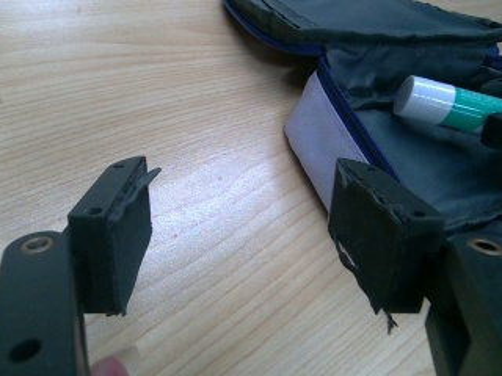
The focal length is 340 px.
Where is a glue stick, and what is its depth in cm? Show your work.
Pixel: (460, 107)
Edge pixels: (457, 128), (467, 89)
Span in the image = √((467 - 457)² + (128 - 89)²) = 40 px
Real span ≈ 2.4 cm
Depth = focal length × real span / span in the image = 340 × 2.4 / 40 = 20.4 cm
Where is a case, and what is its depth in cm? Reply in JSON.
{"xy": [389, 118], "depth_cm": 22.9}
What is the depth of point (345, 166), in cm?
10.2
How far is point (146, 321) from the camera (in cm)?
13.2
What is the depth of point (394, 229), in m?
0.075
